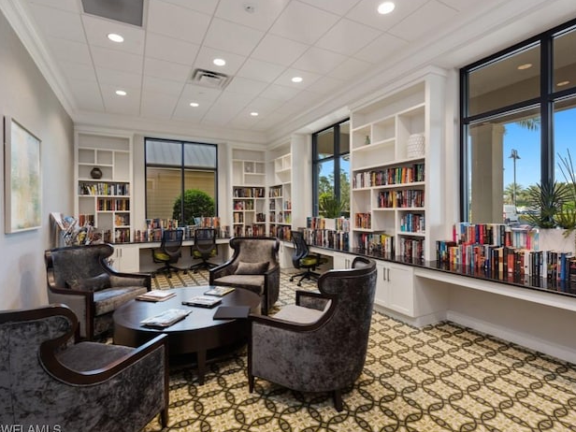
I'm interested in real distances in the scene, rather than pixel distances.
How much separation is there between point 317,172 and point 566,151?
4275 millimetres

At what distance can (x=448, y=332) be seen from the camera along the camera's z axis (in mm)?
3438

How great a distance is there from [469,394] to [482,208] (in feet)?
7.04

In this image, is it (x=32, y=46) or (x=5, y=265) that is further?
(x=32, y=46)

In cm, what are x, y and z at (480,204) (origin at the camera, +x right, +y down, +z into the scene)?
(226, -14, 365)

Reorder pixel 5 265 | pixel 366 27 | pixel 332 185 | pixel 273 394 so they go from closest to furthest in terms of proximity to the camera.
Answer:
pixel 273 394 → pixel 5 265 → pixel 366 27 → pixel 332 185

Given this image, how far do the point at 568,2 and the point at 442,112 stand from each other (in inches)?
53.6

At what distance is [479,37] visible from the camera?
10.2ft

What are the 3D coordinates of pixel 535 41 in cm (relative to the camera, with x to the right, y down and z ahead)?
(246, -174, 311)

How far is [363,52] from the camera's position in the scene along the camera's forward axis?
3.79 meters

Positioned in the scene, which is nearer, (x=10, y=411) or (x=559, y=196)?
(x=10, y=411)

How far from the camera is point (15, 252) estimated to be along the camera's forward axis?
293 cm

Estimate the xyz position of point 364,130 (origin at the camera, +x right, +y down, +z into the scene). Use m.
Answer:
(1.16, -1.30, 4.76)

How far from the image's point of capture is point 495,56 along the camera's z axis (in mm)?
3445

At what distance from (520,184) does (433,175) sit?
843 mm

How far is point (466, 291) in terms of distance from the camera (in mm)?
3568

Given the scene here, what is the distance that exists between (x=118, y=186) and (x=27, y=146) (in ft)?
11.0

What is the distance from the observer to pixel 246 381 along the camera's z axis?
8.07 feet

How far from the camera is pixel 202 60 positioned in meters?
4.00

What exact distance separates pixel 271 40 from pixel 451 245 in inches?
122

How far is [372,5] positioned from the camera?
292 centimetres

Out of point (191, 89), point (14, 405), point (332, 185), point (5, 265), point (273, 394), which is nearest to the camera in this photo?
point (14, 405)

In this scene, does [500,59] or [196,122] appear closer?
[500,59]
